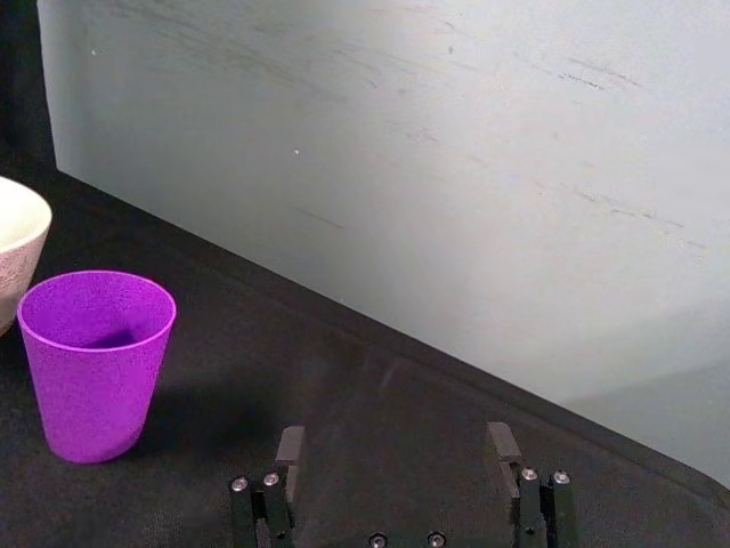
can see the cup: yep
